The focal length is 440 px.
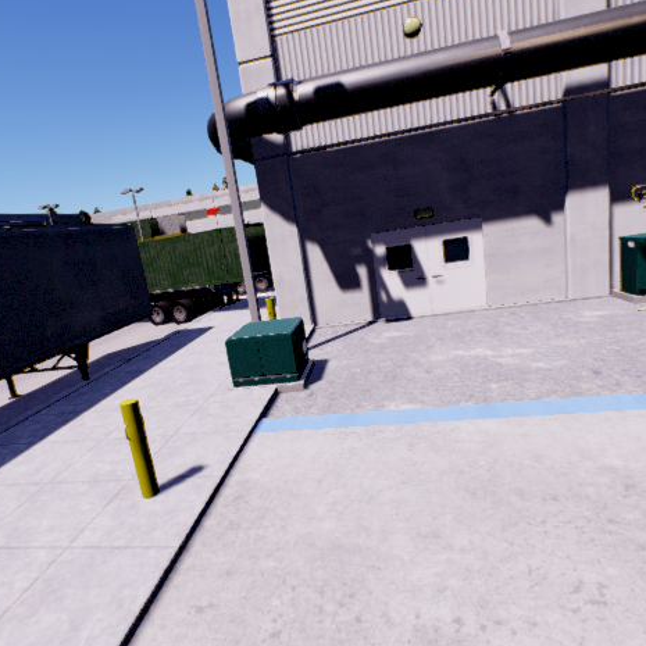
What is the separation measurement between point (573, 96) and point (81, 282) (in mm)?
12834

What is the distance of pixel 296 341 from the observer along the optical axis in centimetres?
861

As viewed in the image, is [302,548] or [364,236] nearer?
[302,548]

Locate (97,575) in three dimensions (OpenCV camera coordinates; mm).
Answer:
(-2081, 2328, 3946)

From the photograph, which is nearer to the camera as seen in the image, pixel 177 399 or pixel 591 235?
pixel 177 399

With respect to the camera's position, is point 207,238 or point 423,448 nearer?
point 423,448

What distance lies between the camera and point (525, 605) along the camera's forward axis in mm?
3340

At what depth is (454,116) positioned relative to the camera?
11919mm

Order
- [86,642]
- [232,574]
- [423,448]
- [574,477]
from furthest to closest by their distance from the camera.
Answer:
[423,448] → [574,477] → [232,574] → [86,642]

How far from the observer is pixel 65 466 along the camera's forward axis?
20.4 ft

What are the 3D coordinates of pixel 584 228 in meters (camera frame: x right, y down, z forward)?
(6.69, -2.44, 11.99)

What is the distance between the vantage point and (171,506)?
193 inches

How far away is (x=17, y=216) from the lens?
57.2m

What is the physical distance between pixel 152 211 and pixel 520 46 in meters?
70.7

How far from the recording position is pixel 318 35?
38.8ft

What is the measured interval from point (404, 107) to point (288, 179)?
360 centimetres

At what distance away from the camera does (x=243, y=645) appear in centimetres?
323

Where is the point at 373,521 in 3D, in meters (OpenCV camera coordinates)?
(0.48, 1.96, 4.43)

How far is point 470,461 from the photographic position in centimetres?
527

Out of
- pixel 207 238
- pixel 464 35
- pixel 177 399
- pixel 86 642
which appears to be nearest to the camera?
pixel 86 642

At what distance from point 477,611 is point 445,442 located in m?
2.56

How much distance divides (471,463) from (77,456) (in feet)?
18.3

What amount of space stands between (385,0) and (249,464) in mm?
11846
